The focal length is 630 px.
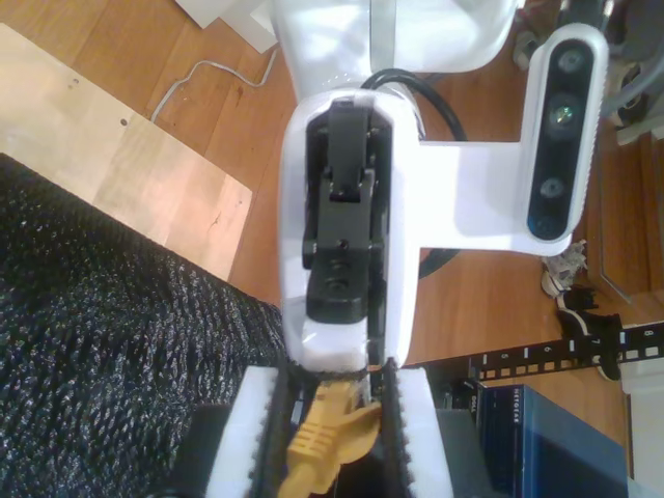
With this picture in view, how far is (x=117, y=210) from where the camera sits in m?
0.681

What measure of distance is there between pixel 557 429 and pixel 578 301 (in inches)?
103.99

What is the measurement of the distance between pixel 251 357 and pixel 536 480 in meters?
0.287

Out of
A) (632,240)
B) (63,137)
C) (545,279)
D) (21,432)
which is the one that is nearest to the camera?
(21,432)

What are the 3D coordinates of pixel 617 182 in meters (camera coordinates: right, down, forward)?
(1.482, -0.345, 3.392)

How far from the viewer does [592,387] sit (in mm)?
2906

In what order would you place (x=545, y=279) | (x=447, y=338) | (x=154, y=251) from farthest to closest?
(x=545, y=279), (x=447, y=338), (x=154, y=251)

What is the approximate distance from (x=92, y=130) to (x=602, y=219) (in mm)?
2937

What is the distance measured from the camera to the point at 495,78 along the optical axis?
9.637ft

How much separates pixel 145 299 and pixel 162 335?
3.6 centimetres

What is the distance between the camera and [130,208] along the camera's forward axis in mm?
692

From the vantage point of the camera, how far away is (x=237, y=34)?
1.990 metres

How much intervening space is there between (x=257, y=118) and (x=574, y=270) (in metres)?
1.830

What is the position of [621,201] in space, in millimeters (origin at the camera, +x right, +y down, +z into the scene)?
(1489, -237, 3357)

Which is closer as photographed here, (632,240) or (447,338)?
(447,338)

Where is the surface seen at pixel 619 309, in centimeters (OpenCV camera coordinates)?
(138.4, 31.1, 314.3)

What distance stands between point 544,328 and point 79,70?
7.127 ft

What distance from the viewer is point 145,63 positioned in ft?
5.657

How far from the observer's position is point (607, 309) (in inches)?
124.85

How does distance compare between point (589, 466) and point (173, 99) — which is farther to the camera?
point (173, 99)

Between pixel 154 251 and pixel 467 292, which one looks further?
pixel 467 292

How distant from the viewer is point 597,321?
3030 mm

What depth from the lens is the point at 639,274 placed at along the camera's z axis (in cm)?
323.3
